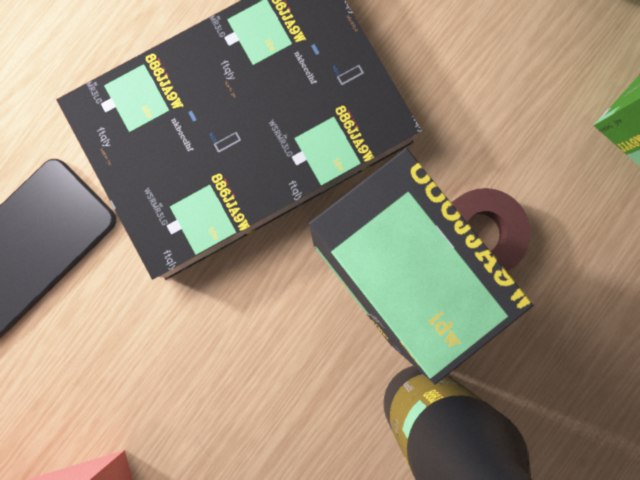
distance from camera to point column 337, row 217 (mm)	260
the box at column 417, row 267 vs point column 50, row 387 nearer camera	box at column 417, row 267
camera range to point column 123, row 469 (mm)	403
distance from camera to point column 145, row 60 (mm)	404
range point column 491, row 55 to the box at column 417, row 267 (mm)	260
